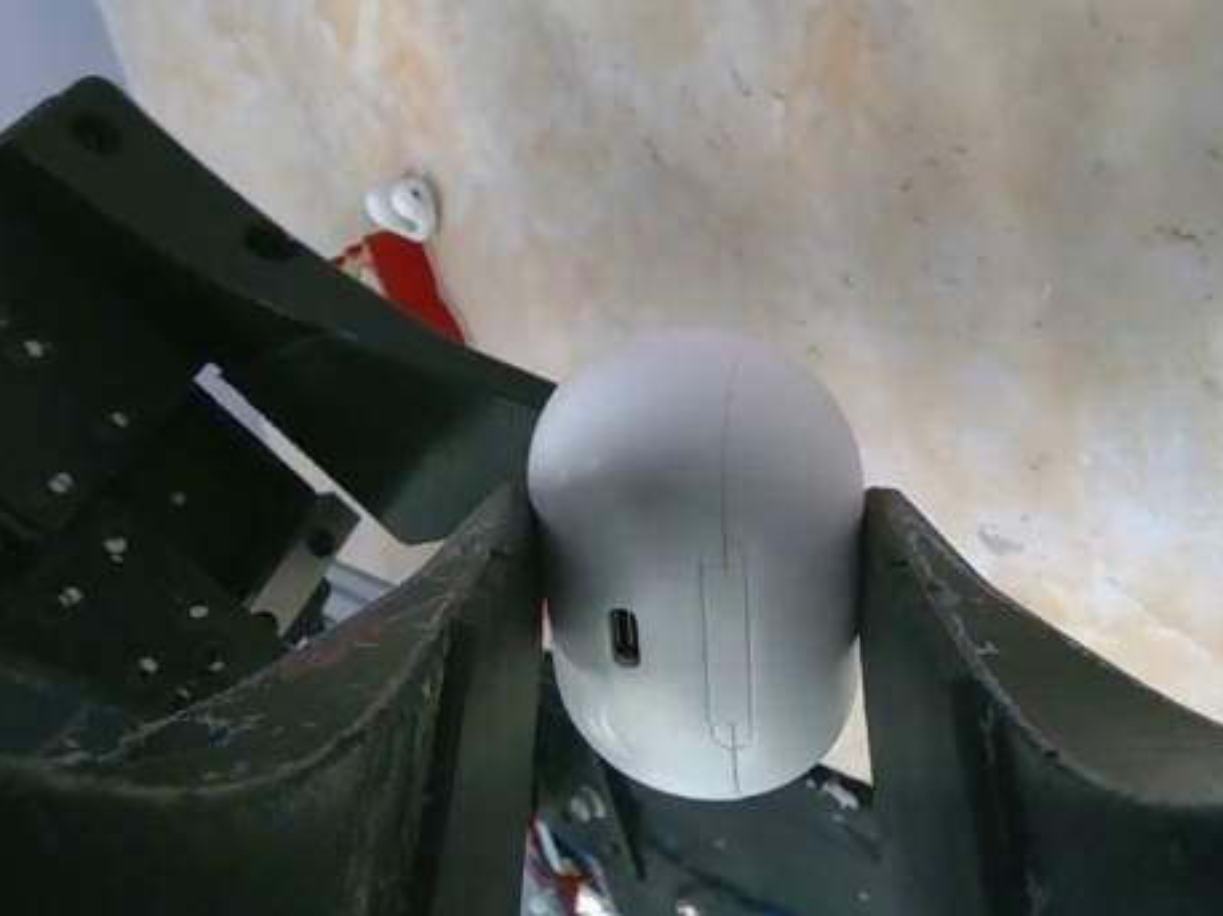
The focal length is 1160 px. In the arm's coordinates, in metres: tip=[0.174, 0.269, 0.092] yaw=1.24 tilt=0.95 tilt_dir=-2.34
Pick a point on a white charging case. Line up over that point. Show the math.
White charging case: at (700, 506)
Going straight down, the gripper lands at: (1093, 329)
Error right in the picture: about 0.015 m (measured in the arm's xy plane; from this camera angle, the point appears left of the landing spot)
Error up in the picture: about 0.016 m (measured in the arm's xy plane; from this camera angle, the point appears below the landing spot)
Picture right, in the arm's axes = (cos(yaw), sin(yaw)) = (cos(1.24), sin(1.24)) = (0.325, 0.946)
Picture up, in the arm's axes = (-sin(yaw), cos(yaw)) = (-0.946, 0.325)
Move = error right * picture right + error up * picture up = 0.015 * (0.325, 0.946) + 0.016 * (-0.946, 0.325) = (-0.010, 0.019) m
Goal = tip + move = (0.174, 0.269) + (-0.010, 0.019) = (0.164, 0.288) m
Length of the move = sqrt((-0.010)^2 + 0.019^2) = 0.021 m
Lined up to begin with (within 0.02 m)? 0.021 >= 0.02, so no
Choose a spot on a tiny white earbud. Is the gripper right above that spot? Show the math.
Tiny white earbud: at (404, 206)
Going straight down, the gripper lands at: (1093, 329)
Error right in the picture: about -0.243 m
Error up in the picture: about -0.053 m (measured in the arm's xy plane; from this camera angle, the point appears above the landing spot)
Picture right, in the arm's axes = (cos(yaw), sin(yaw)) = (cos(1.24), sin(1.24)) = (0.325, 0.946)
Picture up, in the arm's axes = (-sin(yaw), cos(yaw)) = (-0.946, 0.325)
Move = error right * picture right + error up * picture up = -0.243 * (0.325, 0.946) + (-0.053) * (-0.946, 0.325) = (-0.029, -0.247) m
Goal = tip + move = (0.174, 0.269) + (-0.029, -0.247) = (0.145, 0.022) m
Length of the move = sqrt((-0.029)^2 + (-0.247)^2) = 0.249 m
Lined up (within 0.02 m)? 0.249 >= 0.02, so no
